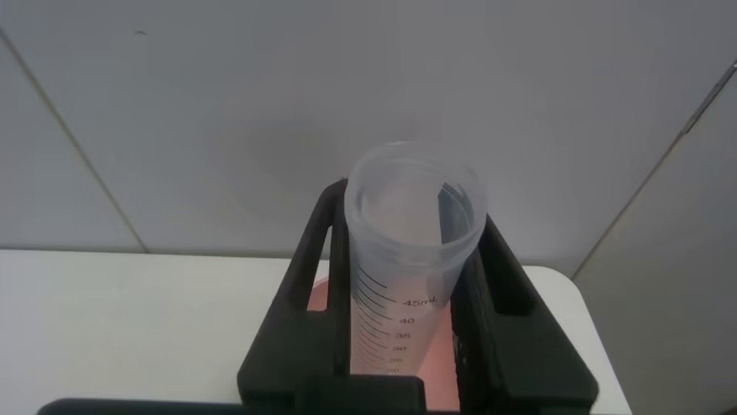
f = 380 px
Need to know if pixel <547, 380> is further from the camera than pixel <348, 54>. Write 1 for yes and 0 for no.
0
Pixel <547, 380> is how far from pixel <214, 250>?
12.4 inches.
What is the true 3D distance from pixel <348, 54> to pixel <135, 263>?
10.4 inches.
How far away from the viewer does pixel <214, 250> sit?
13.1 inches.
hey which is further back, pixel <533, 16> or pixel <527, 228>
Pixel <527, 228>.
